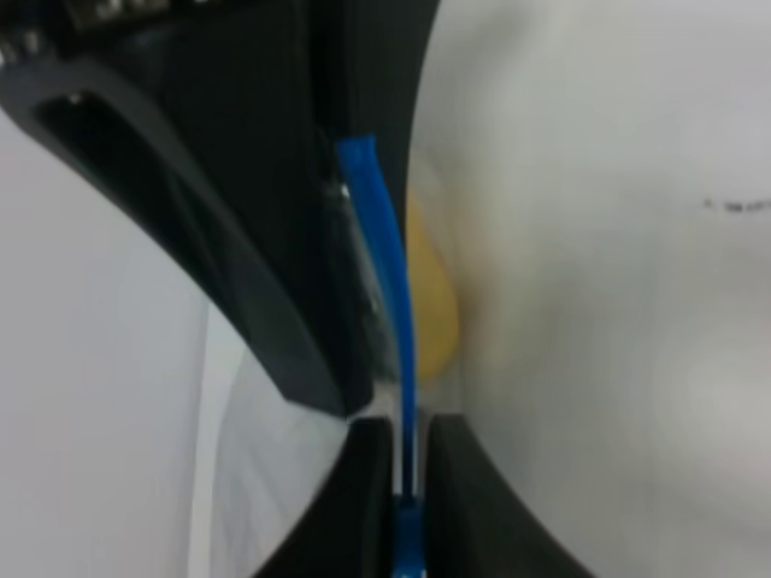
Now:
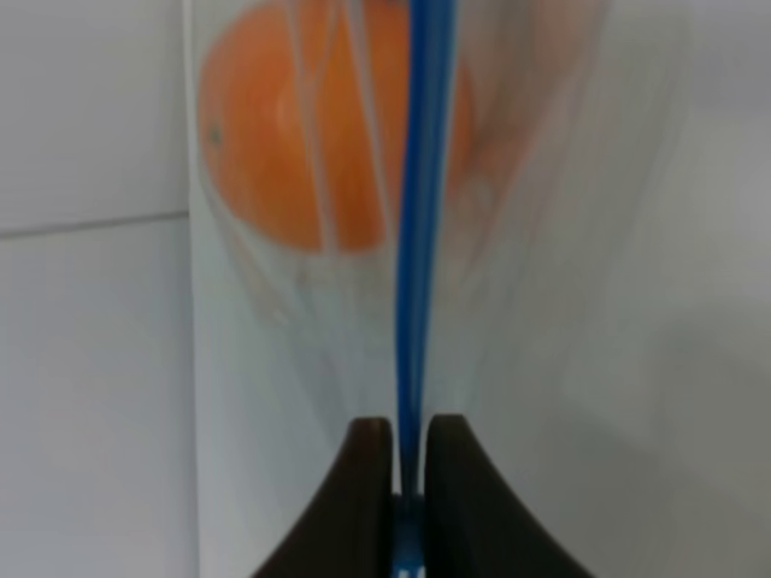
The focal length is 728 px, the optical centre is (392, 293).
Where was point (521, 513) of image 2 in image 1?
on the gripper
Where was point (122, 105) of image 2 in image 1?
[141, 549]
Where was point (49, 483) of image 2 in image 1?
out of view
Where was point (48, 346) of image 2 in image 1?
out of view
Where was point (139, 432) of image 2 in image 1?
out of view
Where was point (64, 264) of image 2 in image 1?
out of view
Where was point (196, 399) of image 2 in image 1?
out of view
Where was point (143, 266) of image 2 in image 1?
out of view
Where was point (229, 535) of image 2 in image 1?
out of view
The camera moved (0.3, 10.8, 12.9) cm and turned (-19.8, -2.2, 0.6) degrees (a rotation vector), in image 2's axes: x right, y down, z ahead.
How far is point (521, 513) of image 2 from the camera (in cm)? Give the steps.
Match in image 1: it moves with the camera, so can't triangulate
Depth by eye ≈ 9.0 cm
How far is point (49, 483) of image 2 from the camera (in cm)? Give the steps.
Match in image 1: out of view, so can't triangulate
Depth by eye ≈ 53.2 cm
